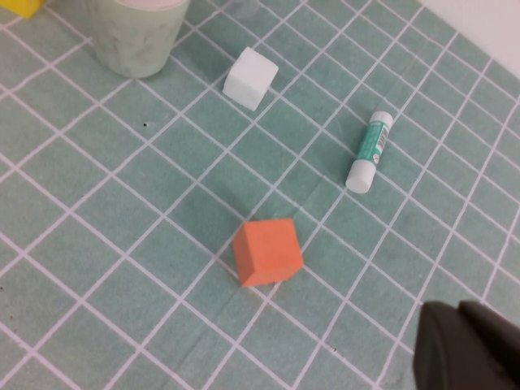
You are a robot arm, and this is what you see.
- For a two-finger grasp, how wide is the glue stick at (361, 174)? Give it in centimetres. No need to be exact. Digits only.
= 2
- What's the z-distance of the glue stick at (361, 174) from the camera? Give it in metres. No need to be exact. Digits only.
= 0.41
